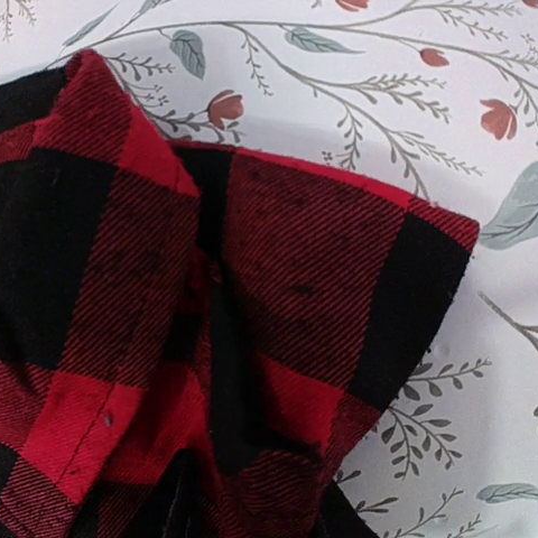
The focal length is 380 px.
Please tell me the depth of the flannel as seen from the camera. Answer in m. Digits only. 0.071
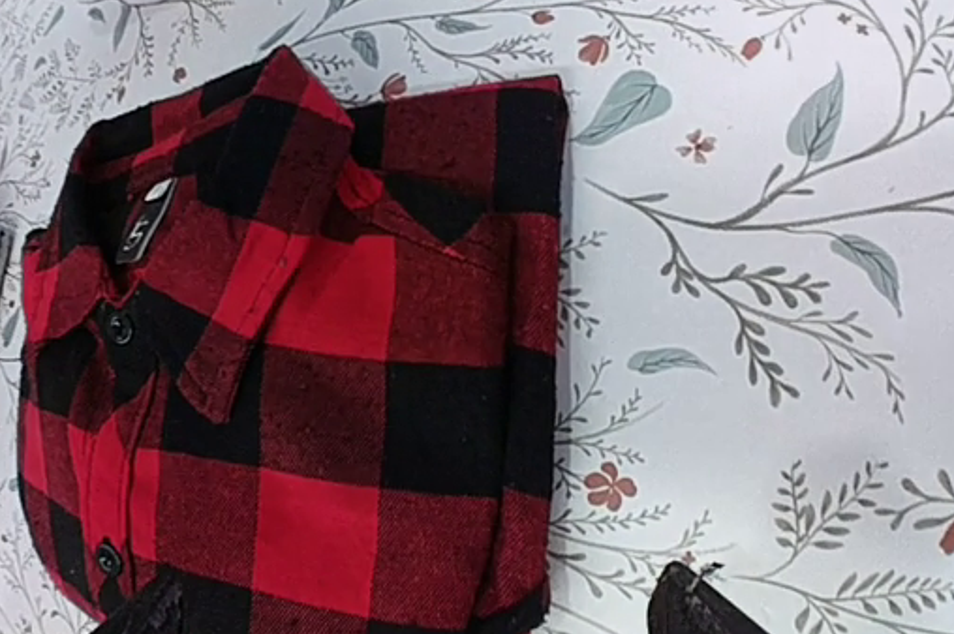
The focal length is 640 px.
Please tell me the depth of the red-and-black flannel as seen from the camera. Answer in m. Digits only. 0.183
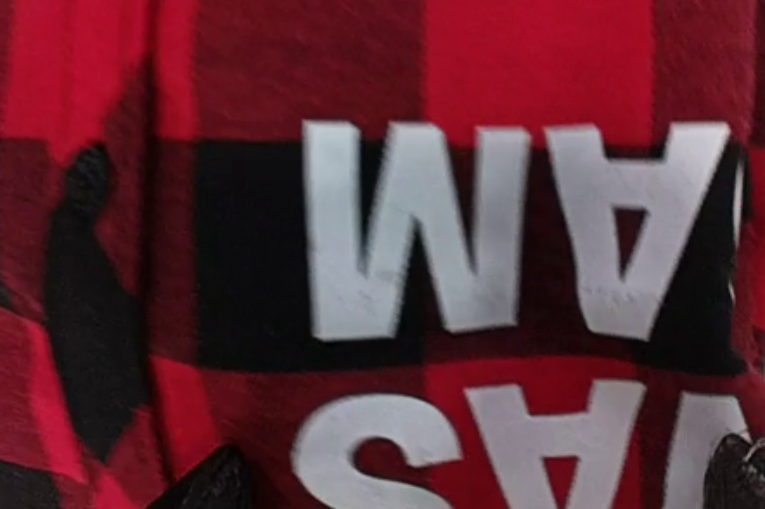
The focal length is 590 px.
Please tell me the depth of the flannel as seen from the camera. Answer in m. Digits only. 0.091
